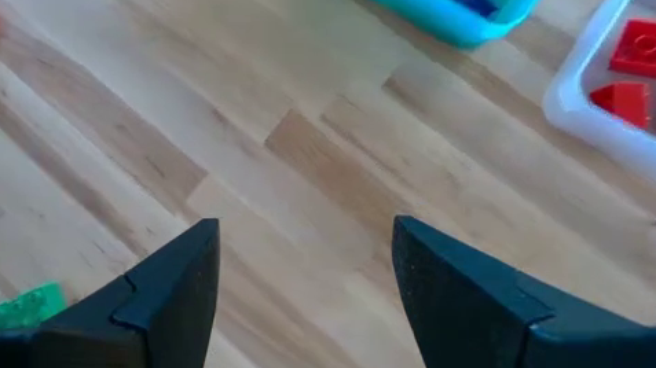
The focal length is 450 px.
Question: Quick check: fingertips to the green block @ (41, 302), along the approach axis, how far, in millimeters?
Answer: 187 mm.

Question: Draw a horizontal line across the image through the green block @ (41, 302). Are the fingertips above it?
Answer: Yes.

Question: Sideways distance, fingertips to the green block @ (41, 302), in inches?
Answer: Left by 7.4 in.

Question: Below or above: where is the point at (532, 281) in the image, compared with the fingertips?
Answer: Below.

